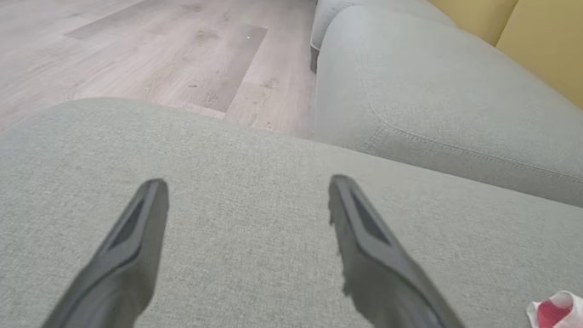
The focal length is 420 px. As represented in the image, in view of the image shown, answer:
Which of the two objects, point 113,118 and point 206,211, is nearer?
point 206,211

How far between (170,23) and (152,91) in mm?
871

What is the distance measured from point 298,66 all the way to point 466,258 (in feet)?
5.473

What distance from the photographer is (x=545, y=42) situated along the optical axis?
1316 mm

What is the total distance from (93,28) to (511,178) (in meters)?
1.663

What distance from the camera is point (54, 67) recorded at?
1.273 metres

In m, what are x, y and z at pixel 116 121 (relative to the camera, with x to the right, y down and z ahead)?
(-0.176, -0.042, 0.401)

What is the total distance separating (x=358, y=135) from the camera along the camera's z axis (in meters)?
0.707

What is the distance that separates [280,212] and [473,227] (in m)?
0.174

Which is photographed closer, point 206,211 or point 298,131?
point 206,211

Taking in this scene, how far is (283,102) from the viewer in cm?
151.9

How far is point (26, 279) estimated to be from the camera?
8.66 inches

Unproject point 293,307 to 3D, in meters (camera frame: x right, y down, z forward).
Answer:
(0.001, 0.085, 0.250)

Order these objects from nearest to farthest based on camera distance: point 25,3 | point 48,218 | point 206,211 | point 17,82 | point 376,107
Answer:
1. point 48,218
2. point 206,211
3. point 376,107
4. point 17,82
5. point 25,3

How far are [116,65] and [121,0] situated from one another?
982mm

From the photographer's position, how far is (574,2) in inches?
48.52

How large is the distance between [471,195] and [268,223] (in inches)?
9.25

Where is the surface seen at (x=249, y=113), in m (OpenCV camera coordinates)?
(-0.140, -0.168, 1.366)

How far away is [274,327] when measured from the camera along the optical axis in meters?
0.235

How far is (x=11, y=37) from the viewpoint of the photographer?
4.540 ft

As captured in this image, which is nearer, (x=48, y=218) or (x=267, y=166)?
(x=48, y=218)

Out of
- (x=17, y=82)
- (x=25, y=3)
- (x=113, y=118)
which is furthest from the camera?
(x=25, y=3)

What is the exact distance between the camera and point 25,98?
1071 millimetres
